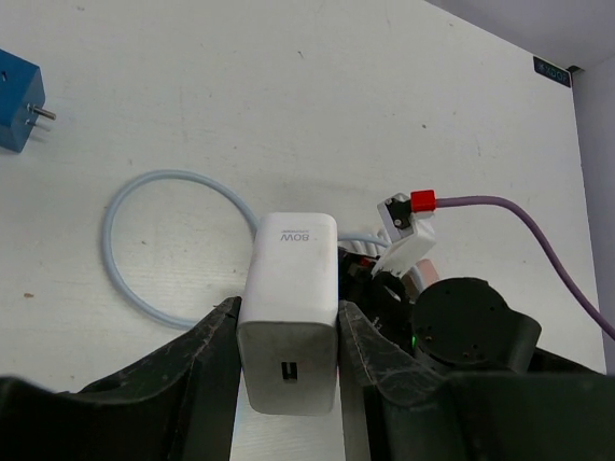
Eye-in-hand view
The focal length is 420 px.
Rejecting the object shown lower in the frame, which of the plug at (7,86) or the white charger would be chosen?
The plug.
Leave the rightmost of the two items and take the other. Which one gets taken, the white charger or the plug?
The plug.
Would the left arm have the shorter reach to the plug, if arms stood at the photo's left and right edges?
Yes.
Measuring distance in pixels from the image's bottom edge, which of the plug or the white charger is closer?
The white charger.
